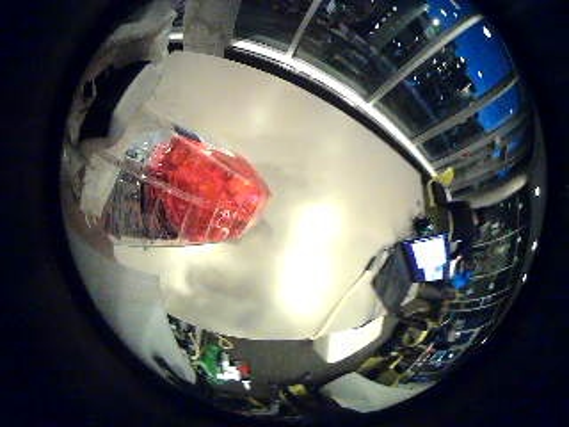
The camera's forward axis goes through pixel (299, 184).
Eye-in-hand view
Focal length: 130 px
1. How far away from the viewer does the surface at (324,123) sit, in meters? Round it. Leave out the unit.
0.55
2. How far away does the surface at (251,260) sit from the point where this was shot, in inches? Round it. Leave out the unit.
11
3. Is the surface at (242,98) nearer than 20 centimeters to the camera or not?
no
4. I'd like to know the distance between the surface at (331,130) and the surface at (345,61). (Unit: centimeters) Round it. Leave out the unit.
157
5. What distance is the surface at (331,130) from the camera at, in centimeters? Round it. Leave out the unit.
56
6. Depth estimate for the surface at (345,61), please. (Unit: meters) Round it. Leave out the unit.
1.31
